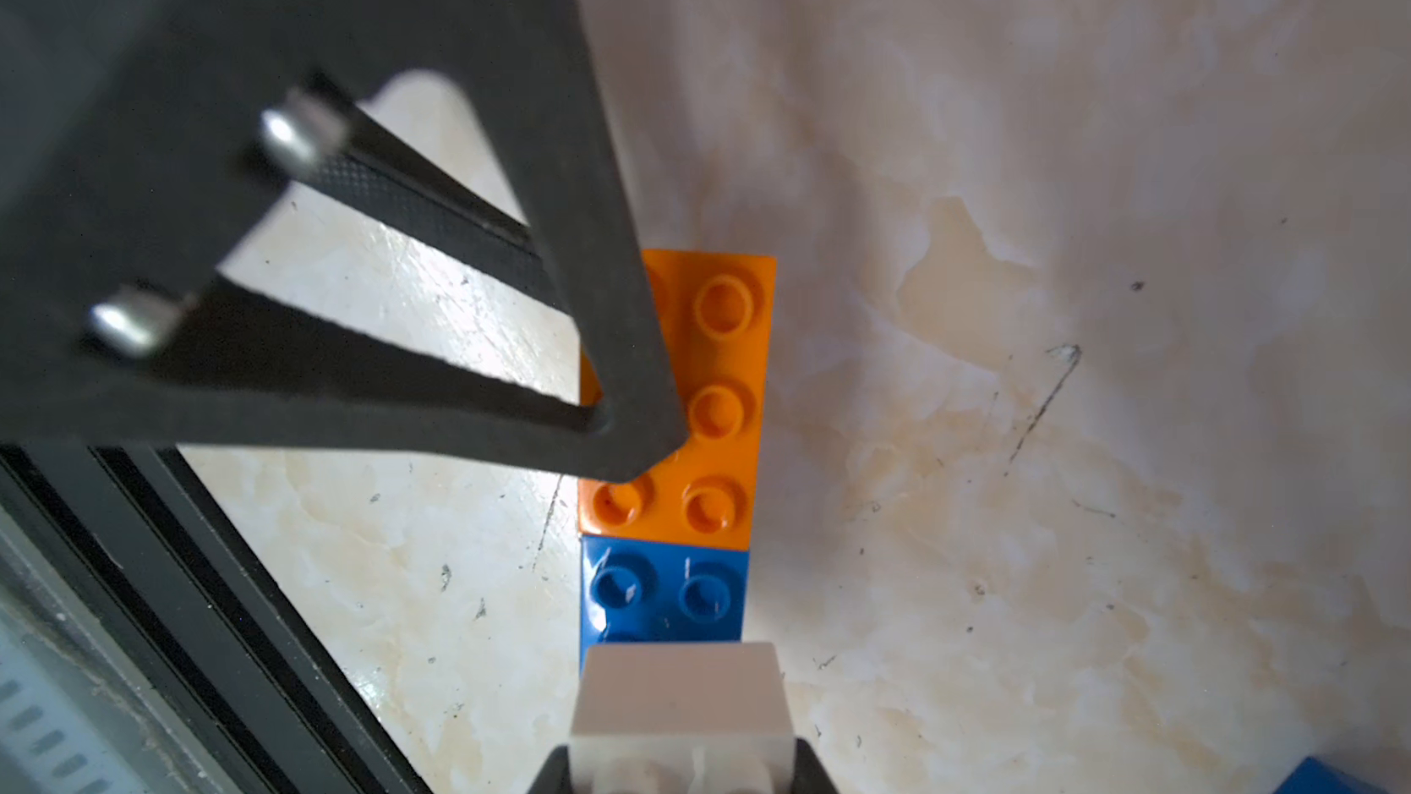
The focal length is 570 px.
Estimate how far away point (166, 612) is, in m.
0.184
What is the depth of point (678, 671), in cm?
9.2
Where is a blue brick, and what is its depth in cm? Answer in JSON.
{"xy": [655, 590], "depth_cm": 10.7}
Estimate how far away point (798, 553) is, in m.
0.164
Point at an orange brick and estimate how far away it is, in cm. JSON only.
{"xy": [689, 502], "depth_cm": 9.9}
